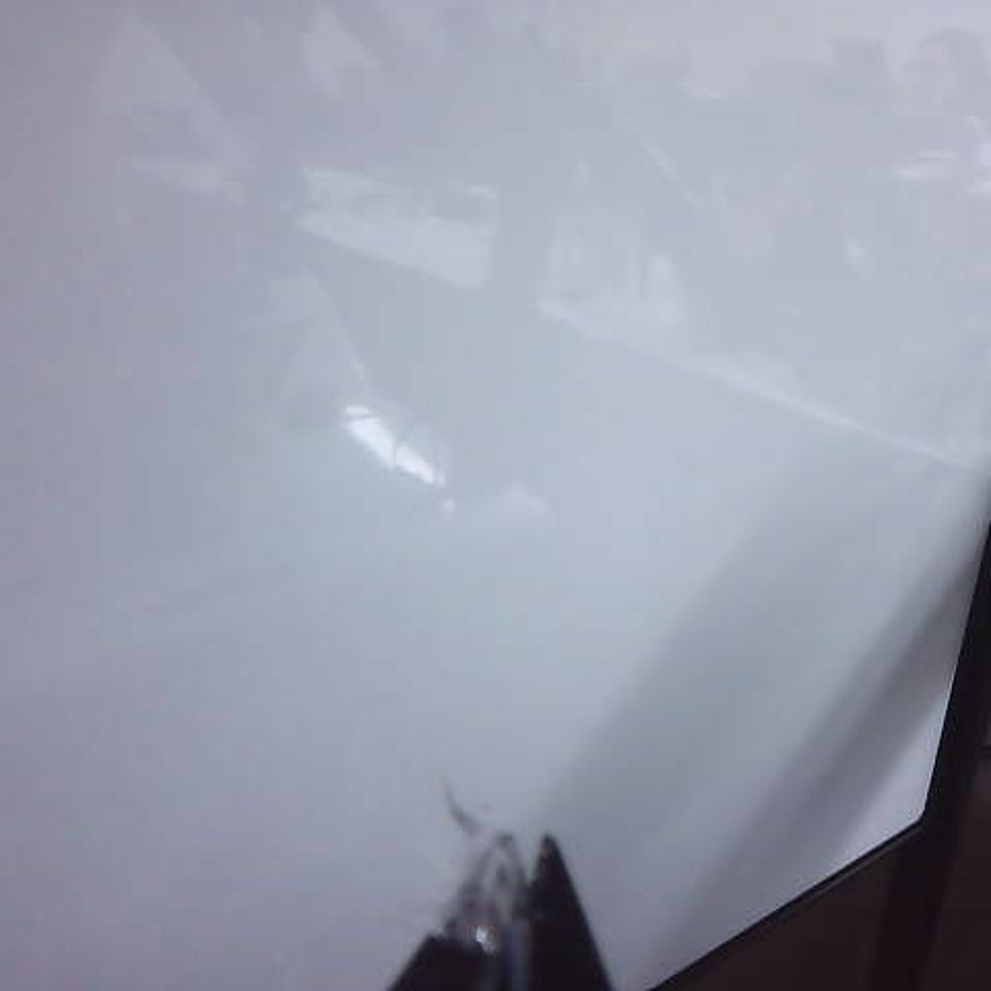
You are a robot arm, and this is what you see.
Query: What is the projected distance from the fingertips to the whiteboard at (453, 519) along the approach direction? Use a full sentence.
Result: The forward offset of the whiteboard at (453, 519) from the gripper's fingertips along the approach axis is 0.241 m.
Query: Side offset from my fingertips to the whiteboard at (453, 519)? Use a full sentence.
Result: The lateral move that lines the hand up with the whiteboard at (453, 519) is 0.053 m left.
